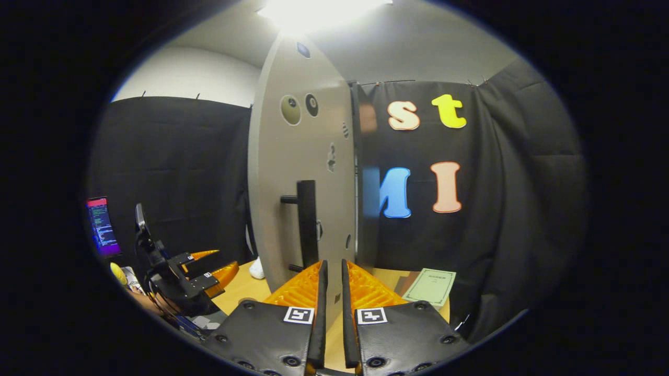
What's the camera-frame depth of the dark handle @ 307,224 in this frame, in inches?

Approximately 6.0 in.

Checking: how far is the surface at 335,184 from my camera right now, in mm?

It's roughly 314 mm from the lens.

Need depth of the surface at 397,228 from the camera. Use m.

Somewhere near 0.765 m.

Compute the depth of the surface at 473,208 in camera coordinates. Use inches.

Estimated at 23.1 in.

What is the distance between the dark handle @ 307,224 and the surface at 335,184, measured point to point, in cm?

Around 17.1 cm, point to point.

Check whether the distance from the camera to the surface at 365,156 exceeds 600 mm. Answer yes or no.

no

